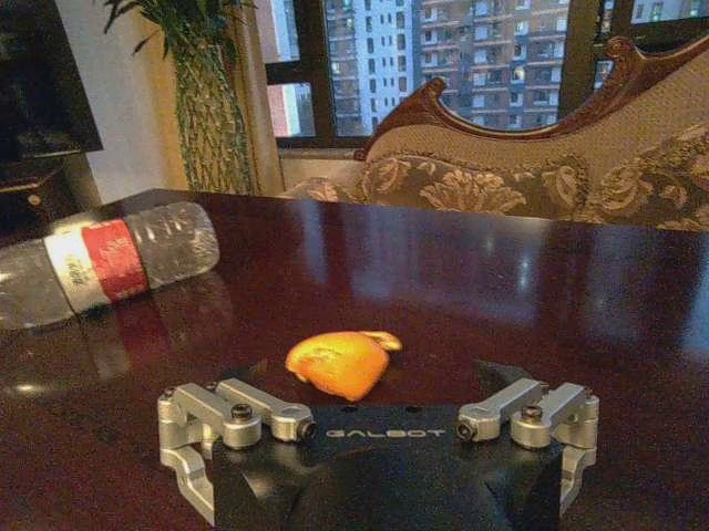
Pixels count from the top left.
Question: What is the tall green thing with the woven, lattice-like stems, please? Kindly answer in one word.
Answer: Plant

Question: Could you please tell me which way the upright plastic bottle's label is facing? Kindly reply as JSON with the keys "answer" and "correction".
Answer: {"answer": "The label faces towards the camera.", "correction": "The bottle is not upright; it is lying on its side."}

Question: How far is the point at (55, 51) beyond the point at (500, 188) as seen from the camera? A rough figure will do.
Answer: Just about 0.4 metres.

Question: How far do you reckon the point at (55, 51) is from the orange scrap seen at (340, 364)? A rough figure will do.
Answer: Roughly 2.0 metres in a straight line.

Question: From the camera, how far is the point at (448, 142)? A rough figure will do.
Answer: Depth: 1.4 metres.

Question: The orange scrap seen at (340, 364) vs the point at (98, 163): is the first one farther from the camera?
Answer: No.

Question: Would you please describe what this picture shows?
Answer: A robot gripper is held over a dark, glossy table with an orange peel-like scrap and a plastic bottle on it, with a patterned sofa, a plant and a window overlooking tall buildings in the background.

